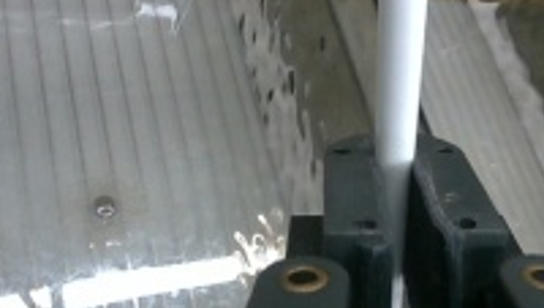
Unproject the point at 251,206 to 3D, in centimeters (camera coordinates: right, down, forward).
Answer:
(-0.8, 2.2, 25.2)

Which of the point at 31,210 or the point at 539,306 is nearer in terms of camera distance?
the point at 539,306

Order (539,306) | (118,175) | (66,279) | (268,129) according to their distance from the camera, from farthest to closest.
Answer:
(268,129) > (118,175) > (66,279) > (539,306)

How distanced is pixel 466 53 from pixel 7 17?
25.1cm

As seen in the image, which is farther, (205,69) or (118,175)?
(205,69)

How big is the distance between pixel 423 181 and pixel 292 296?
1.25 inches

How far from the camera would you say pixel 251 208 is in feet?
0.825

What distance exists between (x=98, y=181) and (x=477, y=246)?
0.183 meters

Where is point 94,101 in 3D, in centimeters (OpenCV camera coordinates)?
(-7.0, -2.1, 24.5)

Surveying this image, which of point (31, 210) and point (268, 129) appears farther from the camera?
point (268, 129)

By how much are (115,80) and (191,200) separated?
0.060 m

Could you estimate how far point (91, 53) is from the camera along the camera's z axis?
255 mm

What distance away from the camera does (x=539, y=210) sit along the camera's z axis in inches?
12.51

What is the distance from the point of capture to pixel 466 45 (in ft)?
1.178

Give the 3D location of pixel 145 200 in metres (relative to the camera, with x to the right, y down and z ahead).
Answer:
(-0.048, 0.018, 0.236)

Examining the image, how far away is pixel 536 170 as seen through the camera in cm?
33.3

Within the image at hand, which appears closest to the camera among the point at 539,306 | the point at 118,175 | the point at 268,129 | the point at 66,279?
the point at 539,306

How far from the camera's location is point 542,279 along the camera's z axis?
2.68 inches

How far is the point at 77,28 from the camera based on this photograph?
25.7 cm

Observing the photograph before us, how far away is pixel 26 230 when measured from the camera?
0.215 m

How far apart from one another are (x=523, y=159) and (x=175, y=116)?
20.3cm

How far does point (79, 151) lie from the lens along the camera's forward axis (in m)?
0.235

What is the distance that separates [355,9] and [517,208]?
0.159m
